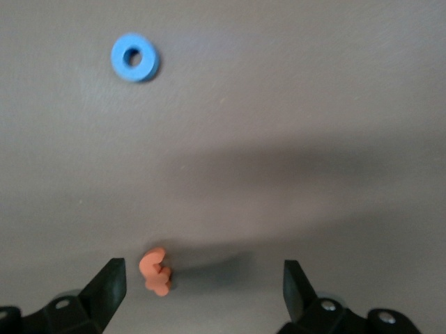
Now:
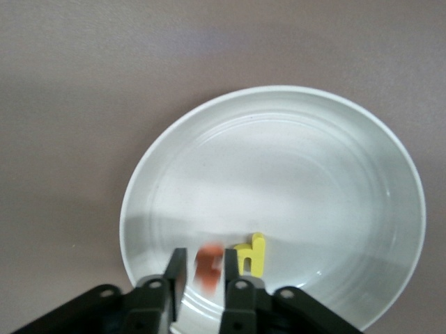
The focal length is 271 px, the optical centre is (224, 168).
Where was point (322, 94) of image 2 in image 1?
out of view
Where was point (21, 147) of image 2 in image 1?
[361, 55]
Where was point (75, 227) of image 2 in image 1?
[437, 134]
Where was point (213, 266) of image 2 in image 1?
moved
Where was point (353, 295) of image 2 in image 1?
out of view
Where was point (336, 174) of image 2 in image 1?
out of view
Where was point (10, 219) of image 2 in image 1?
[359, 153]
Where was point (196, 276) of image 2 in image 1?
moved
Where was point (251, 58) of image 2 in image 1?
out of view
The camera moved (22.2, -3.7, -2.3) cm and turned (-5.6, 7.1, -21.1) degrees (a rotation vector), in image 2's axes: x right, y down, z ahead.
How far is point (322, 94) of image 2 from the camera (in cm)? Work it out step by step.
In image 1: out of view, so can't triangulate
Depth by eye ≈ 14.9 cm
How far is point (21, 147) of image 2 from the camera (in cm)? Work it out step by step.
In image 1: (361, 55)
Lens distortion: small
Without the rotation = (361, 55) rotated by (5.6, -7.1, 21.1) degrees = (360, 82)
Shift in x = 360 - 21 = 339 px
Pixels from centre = 360 - 224 = 136 px
Depth = (focal length × move right - pixels from centre × move ahead) / shift = (271 × 22.2 - 136 × (-2.3)) / 339 = (6016.2 - (-312.8)) / 339 = 6329 / 339 = 18.7 cm
